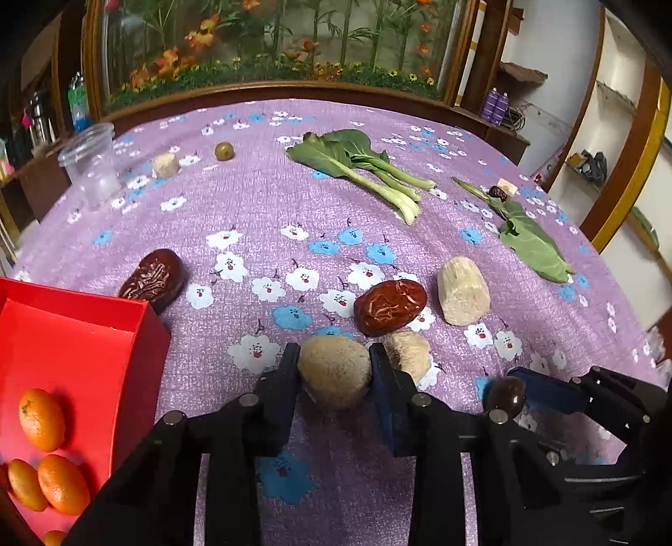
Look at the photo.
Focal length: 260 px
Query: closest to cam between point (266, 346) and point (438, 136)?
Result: point (266, 346)
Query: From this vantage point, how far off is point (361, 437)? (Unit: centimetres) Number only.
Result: 10.7
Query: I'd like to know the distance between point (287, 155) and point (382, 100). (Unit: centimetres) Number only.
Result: 104.5
